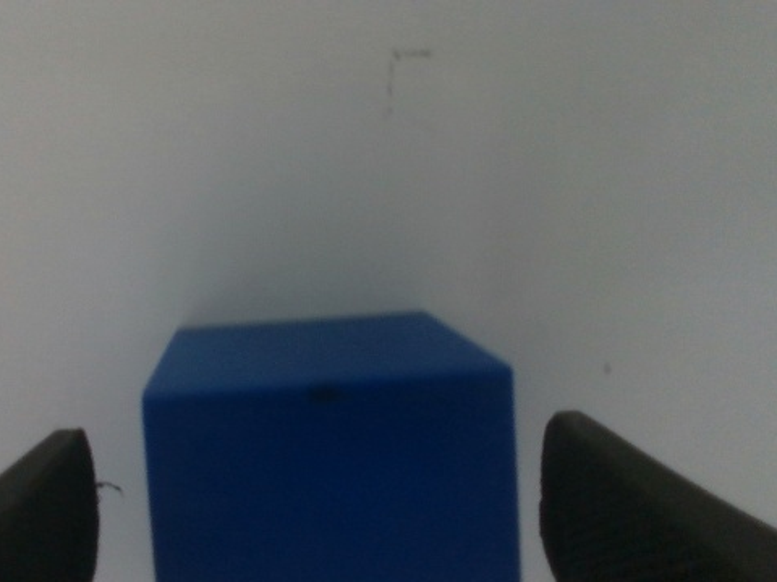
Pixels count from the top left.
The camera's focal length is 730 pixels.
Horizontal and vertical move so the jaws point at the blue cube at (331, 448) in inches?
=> 0.0 inches to the left / 0.5 inches up
